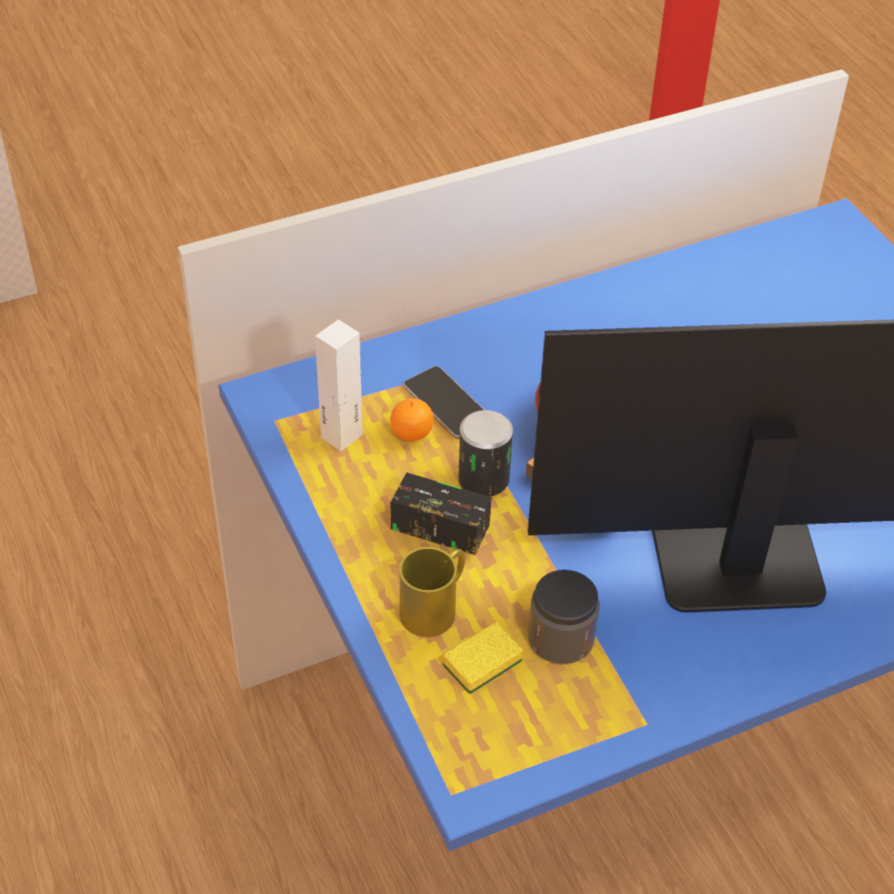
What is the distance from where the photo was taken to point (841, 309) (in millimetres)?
2527

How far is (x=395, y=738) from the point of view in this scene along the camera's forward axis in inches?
77.81

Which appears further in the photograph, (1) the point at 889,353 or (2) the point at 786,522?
(2) the point at 786,522

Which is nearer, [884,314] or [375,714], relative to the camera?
[884,314]

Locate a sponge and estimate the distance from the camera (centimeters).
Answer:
(483, 657), 201.8 centimeters

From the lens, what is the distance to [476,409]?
234.8cm

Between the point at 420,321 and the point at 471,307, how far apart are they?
0.308ft

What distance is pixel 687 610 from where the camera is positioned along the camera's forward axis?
82.67 inches

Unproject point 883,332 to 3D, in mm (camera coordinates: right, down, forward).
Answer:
(518, -136, 1856)

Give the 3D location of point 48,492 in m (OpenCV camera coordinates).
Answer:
(-0.879, 0.100, 3.455)

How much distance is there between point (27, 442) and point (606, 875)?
1.635 meters

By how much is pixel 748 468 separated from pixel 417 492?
463 millimetres

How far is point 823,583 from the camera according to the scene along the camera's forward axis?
2.133 meters

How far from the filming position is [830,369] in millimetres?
1896

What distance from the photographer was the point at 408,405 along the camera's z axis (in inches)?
89.77

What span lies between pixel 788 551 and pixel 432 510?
0.497 metres

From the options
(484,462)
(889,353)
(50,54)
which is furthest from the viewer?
(50,54)

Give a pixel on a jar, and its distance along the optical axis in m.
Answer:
[563, 617], 1.975 m

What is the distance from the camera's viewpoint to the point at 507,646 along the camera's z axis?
2030mm
